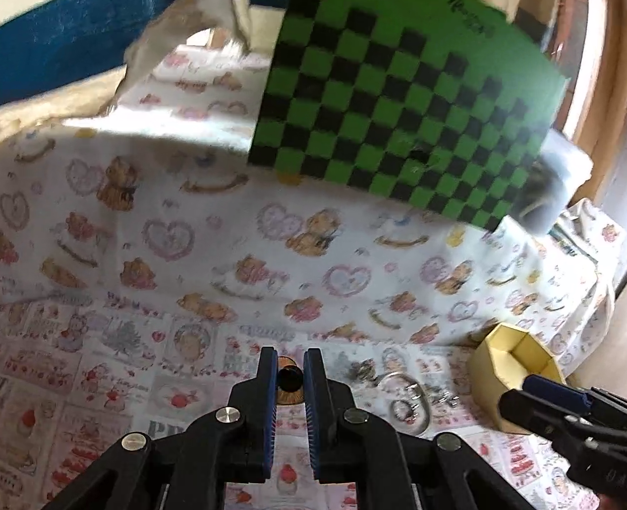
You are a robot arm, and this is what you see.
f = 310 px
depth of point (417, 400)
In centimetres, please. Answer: about 22.3 cm
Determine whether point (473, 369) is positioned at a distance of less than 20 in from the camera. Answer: yes
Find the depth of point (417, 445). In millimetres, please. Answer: about 65 mm
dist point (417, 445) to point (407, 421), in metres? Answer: about 0.166 m
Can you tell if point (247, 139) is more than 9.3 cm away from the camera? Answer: yes
